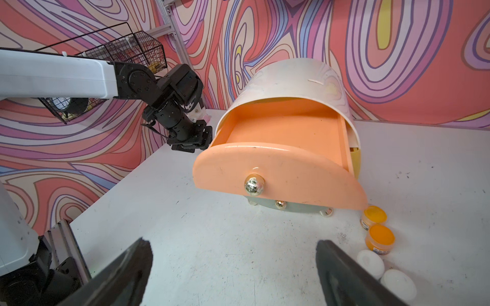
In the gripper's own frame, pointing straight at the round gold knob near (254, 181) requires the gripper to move down.
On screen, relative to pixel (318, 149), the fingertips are lower.
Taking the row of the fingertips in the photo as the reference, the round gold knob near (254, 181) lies above it.
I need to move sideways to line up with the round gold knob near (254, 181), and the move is 1.8cm to the right.
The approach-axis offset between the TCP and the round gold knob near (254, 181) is 9.4cm.
